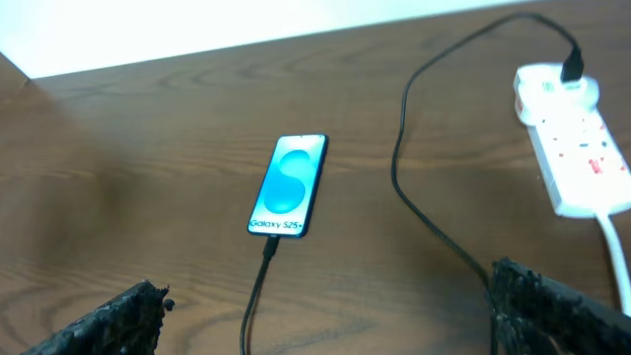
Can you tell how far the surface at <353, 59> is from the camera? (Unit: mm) approx. 566 mm
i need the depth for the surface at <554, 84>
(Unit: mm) approx. 348 mm
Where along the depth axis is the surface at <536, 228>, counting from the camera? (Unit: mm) approx. 320 mm
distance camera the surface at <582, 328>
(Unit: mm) approx. 62 mm
